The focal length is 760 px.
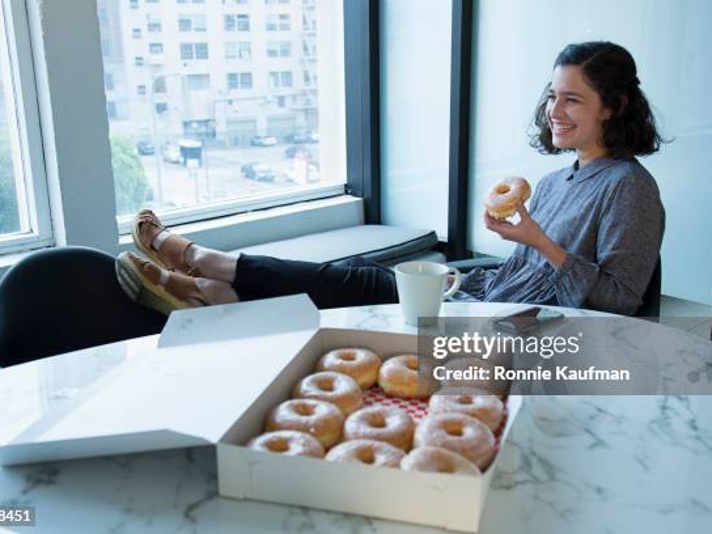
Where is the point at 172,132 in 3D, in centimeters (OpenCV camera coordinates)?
(-77, -56, 317)

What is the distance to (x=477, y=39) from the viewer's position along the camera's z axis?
328 centimetres

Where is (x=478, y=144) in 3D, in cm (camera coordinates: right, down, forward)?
(54, -54, 338)

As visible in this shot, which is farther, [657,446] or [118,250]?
[118,250]

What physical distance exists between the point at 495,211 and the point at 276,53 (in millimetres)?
1902

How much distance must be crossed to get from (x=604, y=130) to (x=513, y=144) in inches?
45.6

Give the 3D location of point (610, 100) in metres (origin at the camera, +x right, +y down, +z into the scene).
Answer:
(0.69, -0.45, 2.05)

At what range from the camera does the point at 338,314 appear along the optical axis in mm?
1545

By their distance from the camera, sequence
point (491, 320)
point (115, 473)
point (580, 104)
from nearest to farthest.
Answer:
point (115, 473)
point (491, 320)
point (580, 104)

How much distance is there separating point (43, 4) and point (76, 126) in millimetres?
410

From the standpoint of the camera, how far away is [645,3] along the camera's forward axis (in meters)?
2.67

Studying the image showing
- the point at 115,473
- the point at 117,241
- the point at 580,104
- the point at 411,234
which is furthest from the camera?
the point at 411,234

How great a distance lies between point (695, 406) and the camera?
45.5 inches

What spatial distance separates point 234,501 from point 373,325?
60 cm

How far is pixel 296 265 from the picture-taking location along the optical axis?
6.98 ft

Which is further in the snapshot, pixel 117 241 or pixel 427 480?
pixel 117 241

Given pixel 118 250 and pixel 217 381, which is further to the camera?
pixel 118 250

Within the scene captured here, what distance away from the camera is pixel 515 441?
1048 mm

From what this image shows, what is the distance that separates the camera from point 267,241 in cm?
346

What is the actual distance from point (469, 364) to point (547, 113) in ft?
4.11

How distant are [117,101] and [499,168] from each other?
1609 millimetres

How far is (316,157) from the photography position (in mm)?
3802

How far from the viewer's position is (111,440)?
3.04 ft
